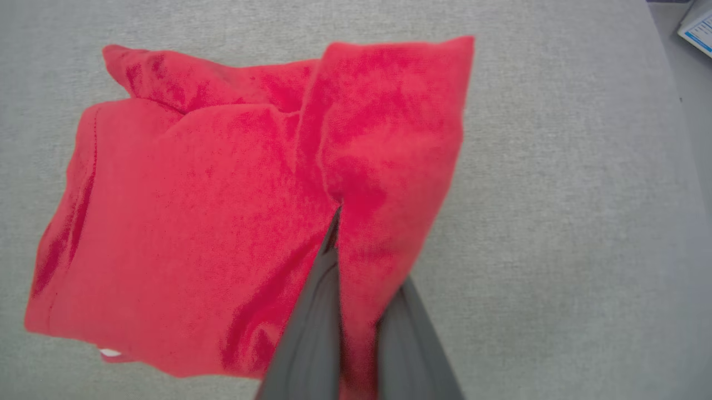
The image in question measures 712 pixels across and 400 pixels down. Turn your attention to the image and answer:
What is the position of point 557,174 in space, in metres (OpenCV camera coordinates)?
(0.127, -0.013, 0.167)

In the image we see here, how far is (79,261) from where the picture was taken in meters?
0.143

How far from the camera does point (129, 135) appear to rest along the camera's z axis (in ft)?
0.476

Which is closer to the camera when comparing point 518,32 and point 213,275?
point 213,275

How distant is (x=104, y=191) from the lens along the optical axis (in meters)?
0.144

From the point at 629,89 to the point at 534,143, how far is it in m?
0.082

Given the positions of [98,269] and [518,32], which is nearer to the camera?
[98,269]

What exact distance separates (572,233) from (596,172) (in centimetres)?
4.2

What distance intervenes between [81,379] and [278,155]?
7.96 inches

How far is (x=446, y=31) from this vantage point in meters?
0.182

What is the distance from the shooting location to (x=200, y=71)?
0.147 m

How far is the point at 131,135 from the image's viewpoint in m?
0.145

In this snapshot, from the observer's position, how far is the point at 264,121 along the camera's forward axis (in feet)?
0.453

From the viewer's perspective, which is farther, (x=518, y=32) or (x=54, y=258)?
(x=518, y=32)

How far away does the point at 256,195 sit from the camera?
0.446ft

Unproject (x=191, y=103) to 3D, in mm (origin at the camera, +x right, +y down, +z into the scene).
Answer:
(-90, -51, 149)

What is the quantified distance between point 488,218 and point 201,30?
0.229 m

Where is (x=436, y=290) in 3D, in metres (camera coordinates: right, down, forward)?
(0.049, 0.057, 0.161)

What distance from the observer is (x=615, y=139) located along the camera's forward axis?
0.553 ft

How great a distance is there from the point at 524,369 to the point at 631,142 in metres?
0.159

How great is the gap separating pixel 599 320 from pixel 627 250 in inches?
1.85
